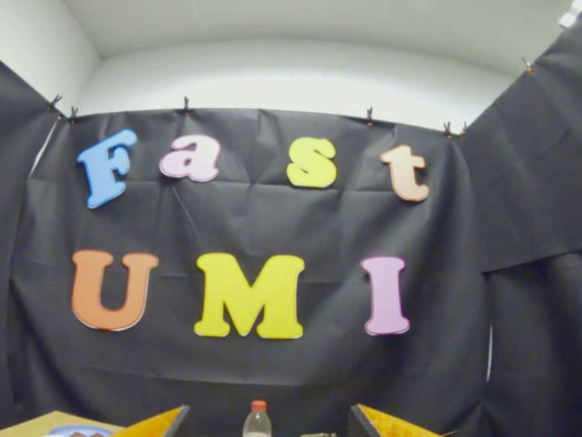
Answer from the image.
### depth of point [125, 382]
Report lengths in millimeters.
812 mm

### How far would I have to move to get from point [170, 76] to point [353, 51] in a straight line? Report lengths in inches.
48.6 in

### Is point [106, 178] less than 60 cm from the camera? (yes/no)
No

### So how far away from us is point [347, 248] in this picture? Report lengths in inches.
44.2 in

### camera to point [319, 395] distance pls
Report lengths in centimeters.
89.4 cm

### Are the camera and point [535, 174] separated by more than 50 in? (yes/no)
No

